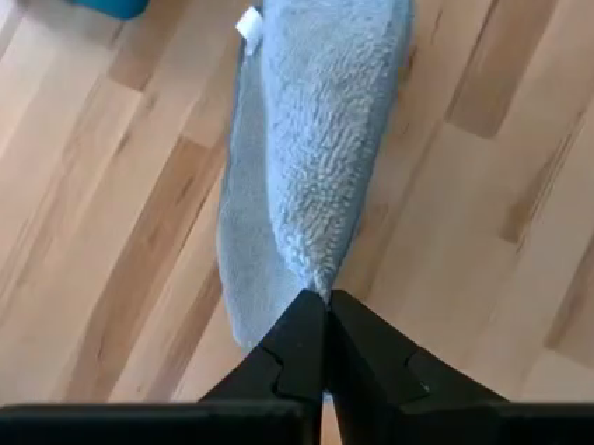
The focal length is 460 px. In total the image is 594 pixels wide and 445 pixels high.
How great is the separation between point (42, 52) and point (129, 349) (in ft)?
0.85

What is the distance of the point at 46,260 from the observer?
0.36 m

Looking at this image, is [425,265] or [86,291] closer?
[425,265]

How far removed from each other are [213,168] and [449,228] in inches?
7.14

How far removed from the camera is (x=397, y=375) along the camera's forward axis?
0.07 meters

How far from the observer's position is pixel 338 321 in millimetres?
87

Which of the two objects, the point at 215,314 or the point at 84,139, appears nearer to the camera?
the point at 215,314

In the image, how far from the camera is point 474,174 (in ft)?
1.08

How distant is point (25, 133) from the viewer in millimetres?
373

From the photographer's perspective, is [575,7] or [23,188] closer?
[575,7]

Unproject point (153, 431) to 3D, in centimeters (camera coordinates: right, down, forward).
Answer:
(-1.1, 1.6, 3.4)

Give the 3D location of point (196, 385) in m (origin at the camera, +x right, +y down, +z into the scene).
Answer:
(-0.075, 0.121, 0.332)

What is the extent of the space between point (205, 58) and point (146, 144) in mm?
84

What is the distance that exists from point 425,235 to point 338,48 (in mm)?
218

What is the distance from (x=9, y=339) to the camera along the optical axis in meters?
0.35

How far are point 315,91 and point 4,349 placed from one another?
0.35 m

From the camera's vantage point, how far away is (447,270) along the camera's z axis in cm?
32.4

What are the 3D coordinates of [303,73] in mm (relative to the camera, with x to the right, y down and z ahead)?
(2, -45, 139)

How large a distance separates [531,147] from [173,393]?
0.32 m

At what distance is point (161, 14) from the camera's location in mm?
373

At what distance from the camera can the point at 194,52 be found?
1.199 ft
